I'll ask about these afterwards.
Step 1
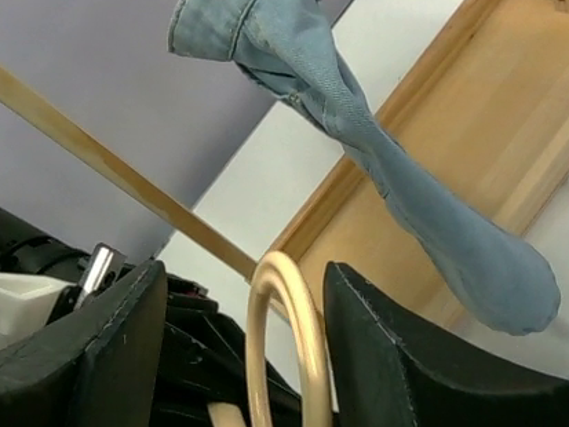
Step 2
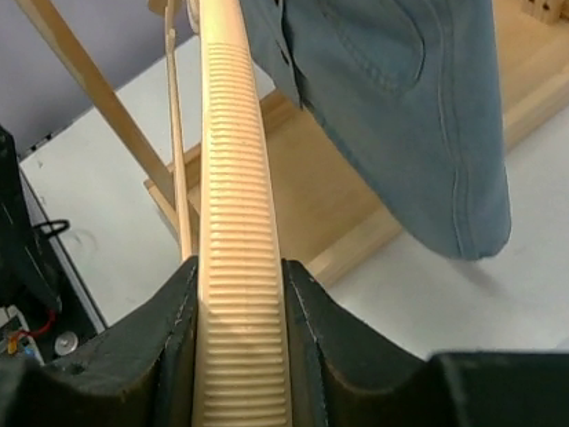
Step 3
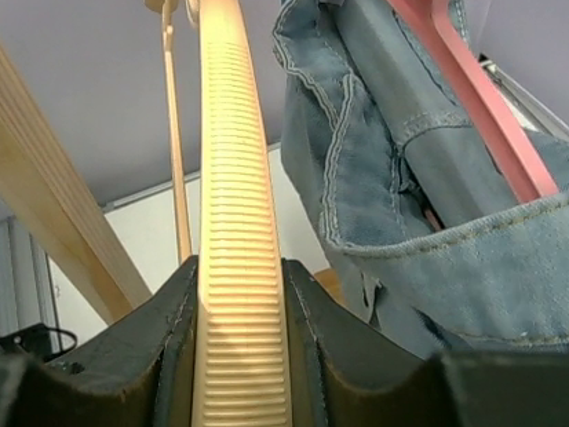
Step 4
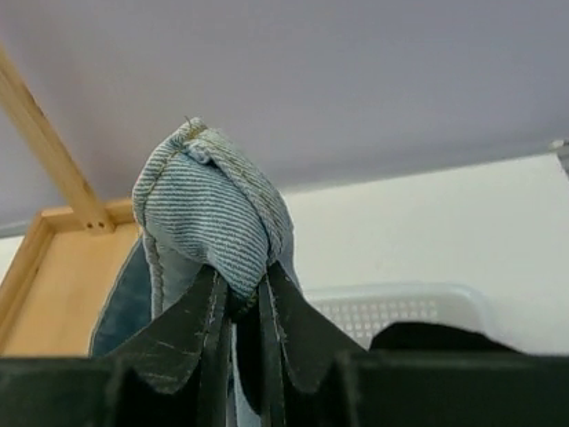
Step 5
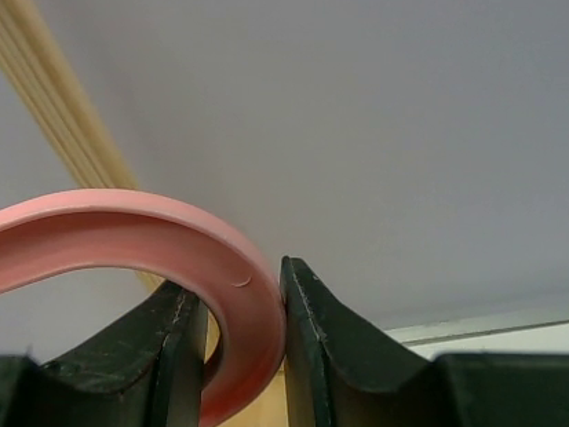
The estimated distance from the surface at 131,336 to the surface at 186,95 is 425 mm.
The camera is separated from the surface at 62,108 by 421 mm.
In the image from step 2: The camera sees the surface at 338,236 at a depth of 629 mm.
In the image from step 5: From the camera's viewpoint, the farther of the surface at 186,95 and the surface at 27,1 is the surface at 186,95.
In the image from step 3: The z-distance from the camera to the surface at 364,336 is 92 mm.
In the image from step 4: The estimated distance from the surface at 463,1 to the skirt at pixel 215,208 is 669 mm.
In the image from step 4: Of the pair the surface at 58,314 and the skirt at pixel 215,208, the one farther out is the surface at 58,314.
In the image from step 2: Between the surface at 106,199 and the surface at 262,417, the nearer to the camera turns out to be the surface at 262,417.
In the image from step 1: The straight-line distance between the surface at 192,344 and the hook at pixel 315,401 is 113 mm.
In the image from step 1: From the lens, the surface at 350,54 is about 910 mm away.
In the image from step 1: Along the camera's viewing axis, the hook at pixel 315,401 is 121 mm out.
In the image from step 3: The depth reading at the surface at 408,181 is 255 mm.
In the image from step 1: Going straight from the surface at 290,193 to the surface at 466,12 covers 355 mm.
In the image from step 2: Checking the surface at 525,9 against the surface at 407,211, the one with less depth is the surface at 407,211.
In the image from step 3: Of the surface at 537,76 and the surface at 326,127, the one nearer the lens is the surface at 326,127.
